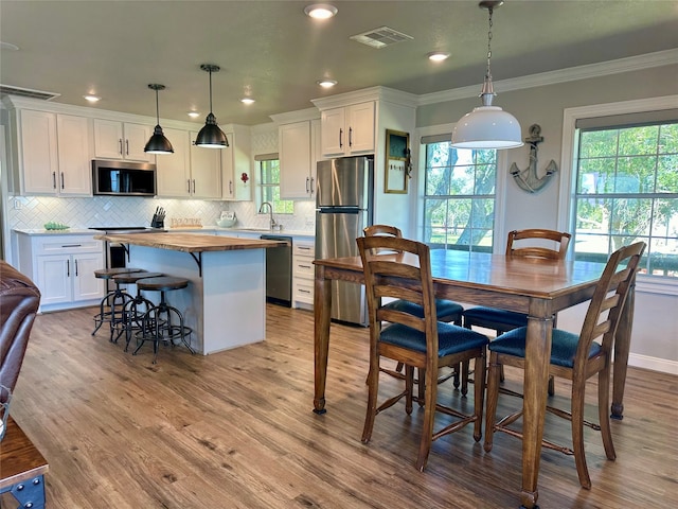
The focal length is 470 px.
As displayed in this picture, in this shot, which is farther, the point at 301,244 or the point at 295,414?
the point at 301,244

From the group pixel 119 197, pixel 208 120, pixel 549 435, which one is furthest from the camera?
pixel 119 197

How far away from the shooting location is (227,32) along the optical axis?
312 centimetres

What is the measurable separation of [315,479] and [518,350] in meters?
1.10

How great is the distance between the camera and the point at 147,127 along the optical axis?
625 cm

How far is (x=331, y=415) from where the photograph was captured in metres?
2.80

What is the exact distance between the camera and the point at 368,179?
4727 mm

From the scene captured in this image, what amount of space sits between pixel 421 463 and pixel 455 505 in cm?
28

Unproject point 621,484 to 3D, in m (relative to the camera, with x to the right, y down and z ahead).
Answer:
(1.27, 1.03, 2.12)

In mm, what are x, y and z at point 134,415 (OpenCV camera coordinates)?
(-1198, 938, 2766)

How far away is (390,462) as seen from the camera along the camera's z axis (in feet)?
7.48

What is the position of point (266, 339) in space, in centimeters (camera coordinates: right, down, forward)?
(-67, 79, 436)

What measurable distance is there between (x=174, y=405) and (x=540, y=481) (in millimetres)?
2075

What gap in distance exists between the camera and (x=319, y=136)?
5.65 meters

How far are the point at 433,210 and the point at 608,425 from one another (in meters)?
3.06

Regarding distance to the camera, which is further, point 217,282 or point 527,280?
point 217,282

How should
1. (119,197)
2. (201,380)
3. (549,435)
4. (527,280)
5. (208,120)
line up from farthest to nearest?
1. (119,197)
2. (208,120)
3. (201,380)
4. (549,435)
5. (527,280)

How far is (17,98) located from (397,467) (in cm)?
541

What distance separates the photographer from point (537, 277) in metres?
2.31

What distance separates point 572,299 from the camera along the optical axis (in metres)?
2.12

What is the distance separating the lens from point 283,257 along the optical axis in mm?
5816

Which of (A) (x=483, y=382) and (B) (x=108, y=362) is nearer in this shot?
(A) (x=483, y=382)

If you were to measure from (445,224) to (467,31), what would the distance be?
7.28 ft
